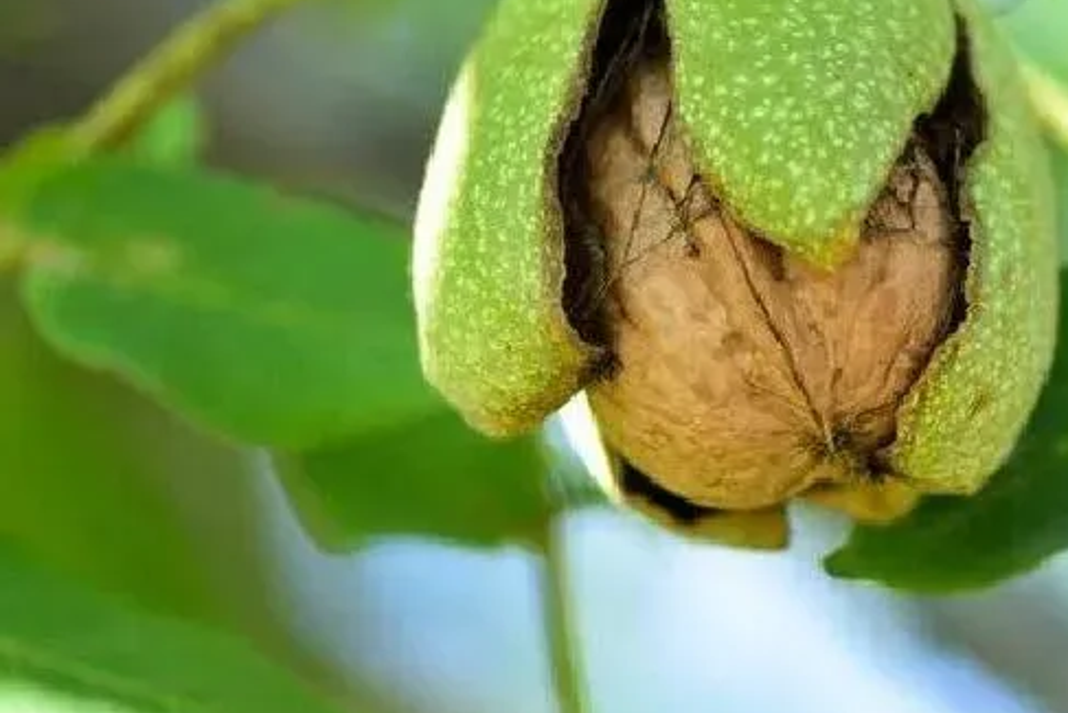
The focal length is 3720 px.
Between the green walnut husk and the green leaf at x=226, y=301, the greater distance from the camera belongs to the green leaf.
